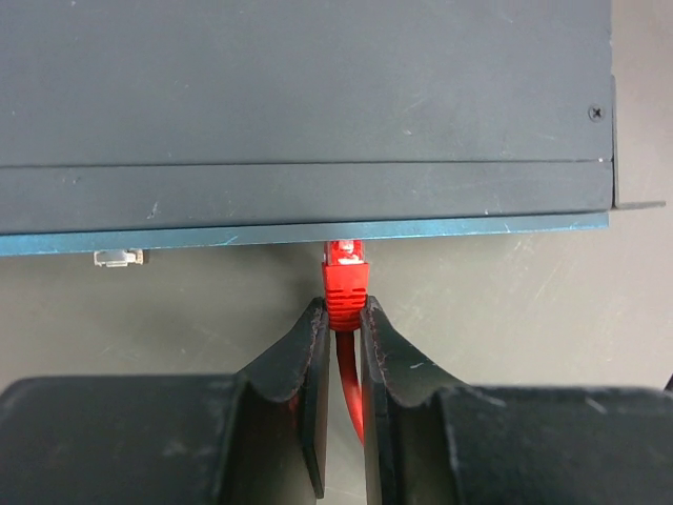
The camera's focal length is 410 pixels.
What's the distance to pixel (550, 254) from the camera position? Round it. It's about 18 centimetres away.
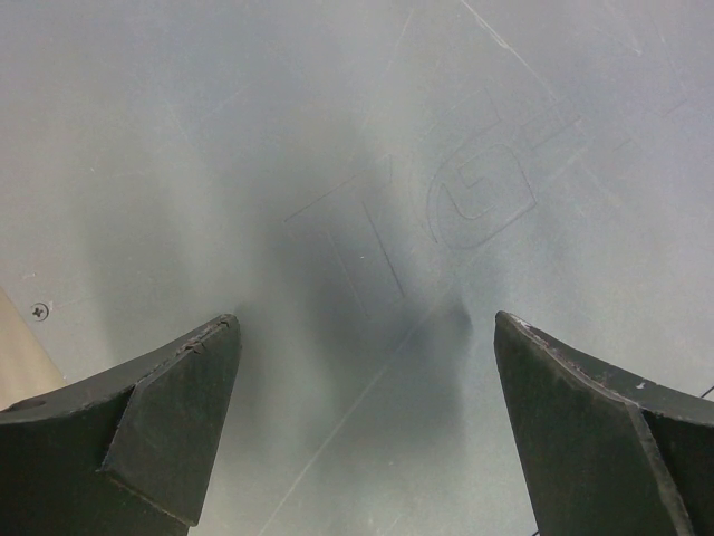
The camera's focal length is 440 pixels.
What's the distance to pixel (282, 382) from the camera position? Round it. It's about 15 centimetres away.
